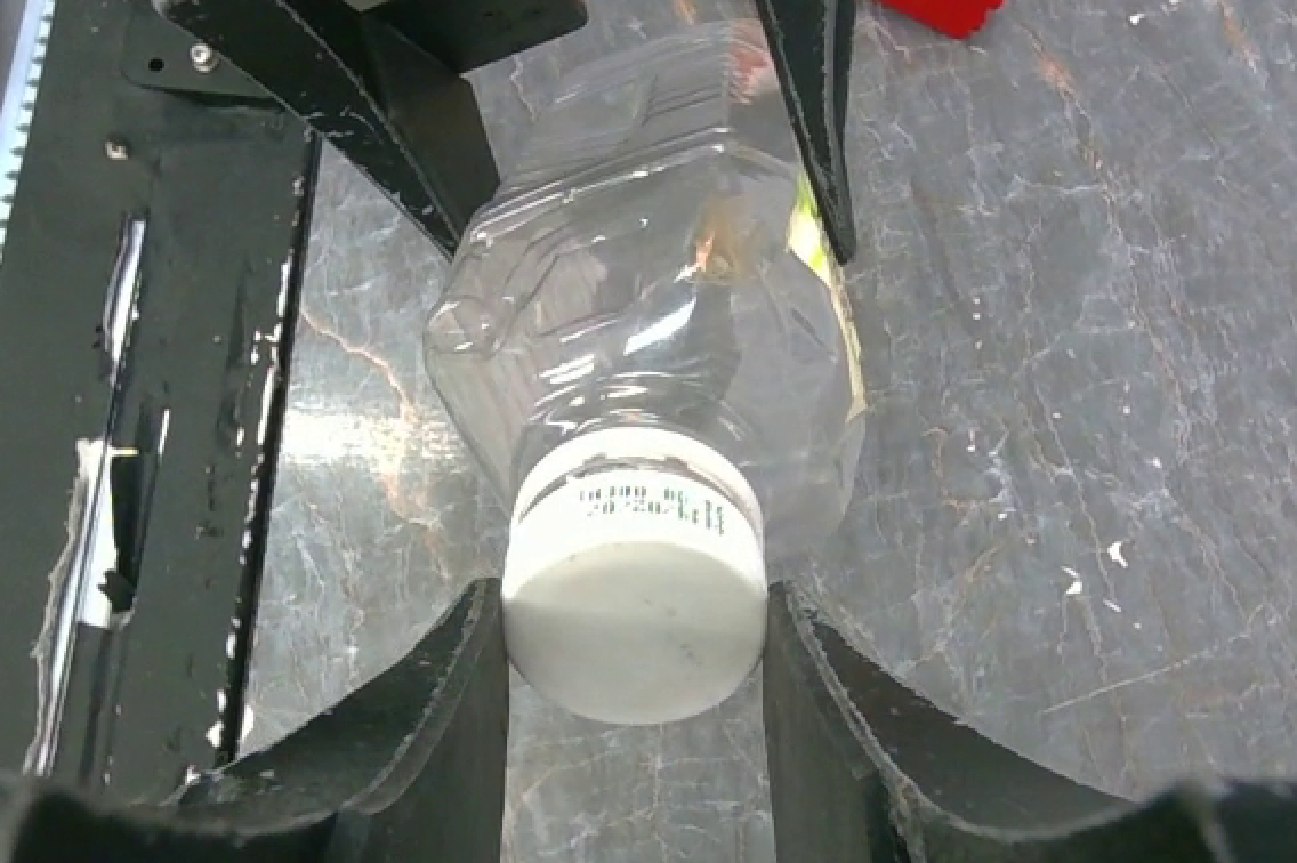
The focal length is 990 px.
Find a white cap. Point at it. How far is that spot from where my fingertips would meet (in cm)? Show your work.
Where the fingertips would meet: at (642, 598), depth: about 15.0 cm
White cap: at (633, 565), depth: about 13.4 cm
Ahead = object depth - fingertip depth = 13.4 - 15.0 = -1.6 cm
Right of the fingertips: about -0.1 cm
Down from the fingertips: about -0.6 cm
Distance = sqrt(ahead^2 + right^2 + down^2) = sqrt((-1.6)^2 + (-0.1)^2 + (-0.6)^2) = 1.7 cm
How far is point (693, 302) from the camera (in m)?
0.168
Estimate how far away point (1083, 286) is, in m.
0.442
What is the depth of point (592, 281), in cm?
17.6
